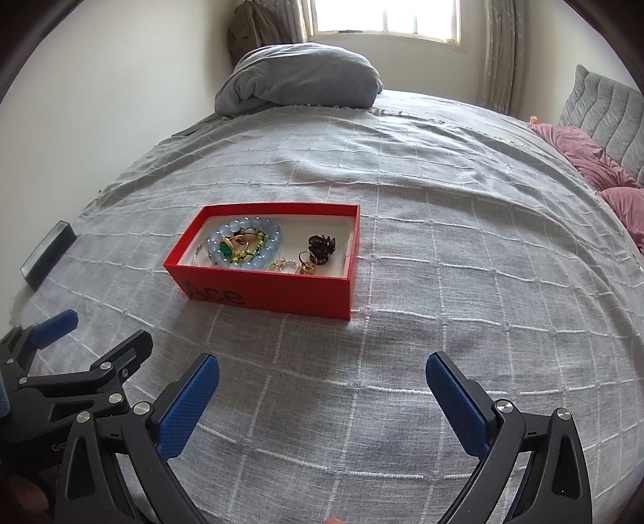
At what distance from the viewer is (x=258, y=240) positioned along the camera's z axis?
0.23 meters

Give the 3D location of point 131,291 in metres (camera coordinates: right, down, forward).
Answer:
(-0.258, 0.011, 0.260)

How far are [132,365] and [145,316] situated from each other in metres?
0.17

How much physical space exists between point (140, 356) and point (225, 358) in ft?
0.31

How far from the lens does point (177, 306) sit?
0.24 metres

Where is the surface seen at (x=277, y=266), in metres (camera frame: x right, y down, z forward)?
(-0.040, -0.015, 0.217)

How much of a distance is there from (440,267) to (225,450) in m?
0.27

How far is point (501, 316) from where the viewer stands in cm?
20.4

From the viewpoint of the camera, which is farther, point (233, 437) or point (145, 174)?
point (145, 174)

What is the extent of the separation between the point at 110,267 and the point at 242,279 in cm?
30.0

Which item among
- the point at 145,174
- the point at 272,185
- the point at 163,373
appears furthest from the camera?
the point at 145,174

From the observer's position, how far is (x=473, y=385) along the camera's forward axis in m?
0.08

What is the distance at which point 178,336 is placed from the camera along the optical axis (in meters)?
0.22

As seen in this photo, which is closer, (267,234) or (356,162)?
(267,234)

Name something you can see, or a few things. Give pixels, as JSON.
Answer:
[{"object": "pale blue bead bracelet", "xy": [219, 254]}]

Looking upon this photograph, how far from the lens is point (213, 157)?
489mm

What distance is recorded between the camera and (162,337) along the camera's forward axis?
217 mm

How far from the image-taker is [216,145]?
1.704 feet
